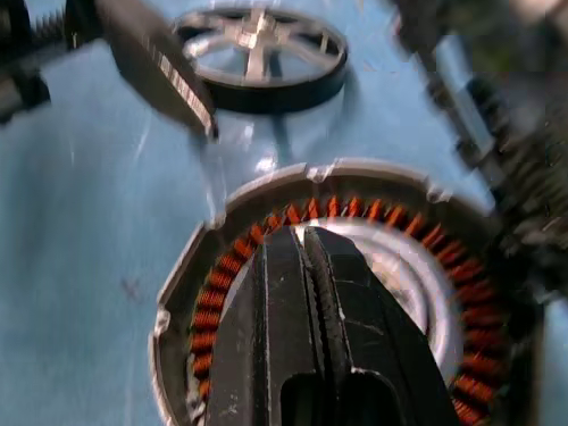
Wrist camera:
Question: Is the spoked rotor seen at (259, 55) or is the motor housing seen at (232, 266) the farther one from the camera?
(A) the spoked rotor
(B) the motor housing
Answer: A

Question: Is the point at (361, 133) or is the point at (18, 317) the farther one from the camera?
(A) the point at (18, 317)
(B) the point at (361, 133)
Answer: B

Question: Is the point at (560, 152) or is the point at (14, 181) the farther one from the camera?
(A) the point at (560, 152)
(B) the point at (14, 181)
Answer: B

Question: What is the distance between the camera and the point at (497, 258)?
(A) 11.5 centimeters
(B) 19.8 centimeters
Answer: A

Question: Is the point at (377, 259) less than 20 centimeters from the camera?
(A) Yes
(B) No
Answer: A

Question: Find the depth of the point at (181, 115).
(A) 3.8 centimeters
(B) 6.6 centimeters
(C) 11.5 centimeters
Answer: C

